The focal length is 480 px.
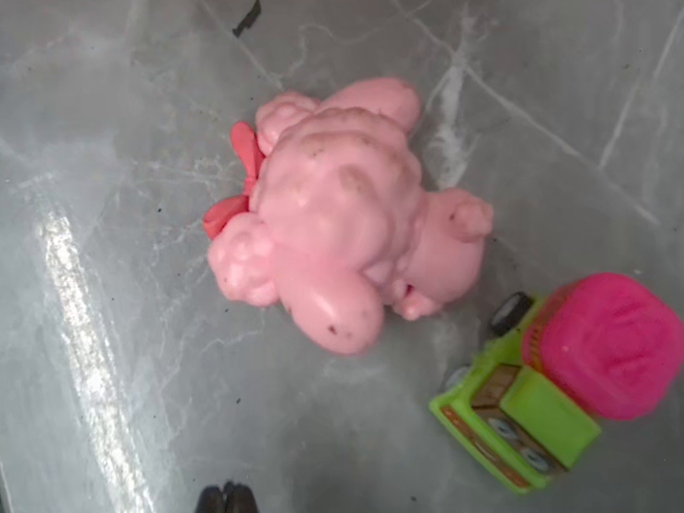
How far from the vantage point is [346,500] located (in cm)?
14.2

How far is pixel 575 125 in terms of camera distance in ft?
0.554

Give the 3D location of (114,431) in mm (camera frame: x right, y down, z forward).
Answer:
(-67, 49, 134)

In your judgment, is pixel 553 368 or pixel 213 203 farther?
pixel 213 203

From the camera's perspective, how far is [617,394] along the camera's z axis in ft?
0.400

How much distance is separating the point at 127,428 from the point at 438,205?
0.105m

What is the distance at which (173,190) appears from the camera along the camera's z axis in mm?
146

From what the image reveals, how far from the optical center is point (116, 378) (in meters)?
0.136

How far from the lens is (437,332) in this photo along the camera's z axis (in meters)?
0.153

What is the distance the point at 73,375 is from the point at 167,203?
0.058 metres

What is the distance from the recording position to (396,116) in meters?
0.132

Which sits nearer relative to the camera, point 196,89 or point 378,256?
point 378,256

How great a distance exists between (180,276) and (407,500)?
0.088 meters

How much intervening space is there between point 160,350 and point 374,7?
12.6cm

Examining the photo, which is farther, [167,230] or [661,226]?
[661,226]

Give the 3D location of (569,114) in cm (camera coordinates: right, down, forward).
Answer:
(6.7, -4.2, 16.9)

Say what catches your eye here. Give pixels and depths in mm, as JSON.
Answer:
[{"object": "floor", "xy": [669, 42], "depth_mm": 177}]

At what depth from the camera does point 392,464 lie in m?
0.146
